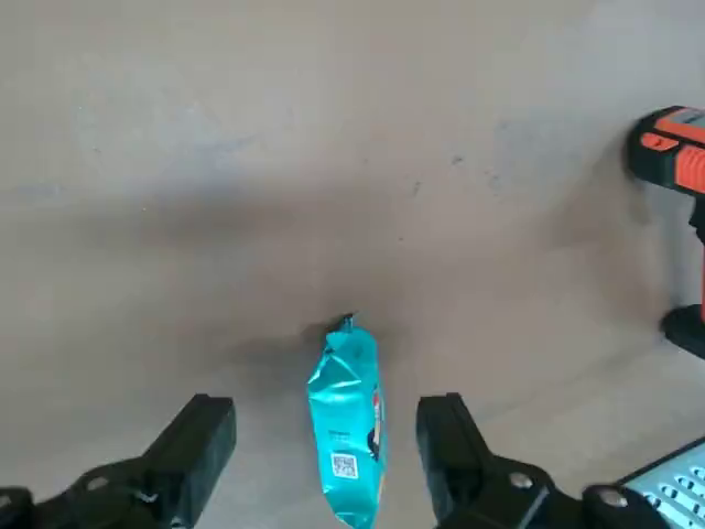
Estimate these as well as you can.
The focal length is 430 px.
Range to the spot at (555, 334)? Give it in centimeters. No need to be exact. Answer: 33 centimeters.
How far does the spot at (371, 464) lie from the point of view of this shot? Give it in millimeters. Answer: 243 millimeters.
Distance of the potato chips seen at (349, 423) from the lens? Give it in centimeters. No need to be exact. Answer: 24 centimeters.
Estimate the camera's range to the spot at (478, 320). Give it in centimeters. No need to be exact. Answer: 31 centimeters.
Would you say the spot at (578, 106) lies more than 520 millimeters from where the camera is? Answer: No.
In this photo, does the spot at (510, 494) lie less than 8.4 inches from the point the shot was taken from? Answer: Yes.
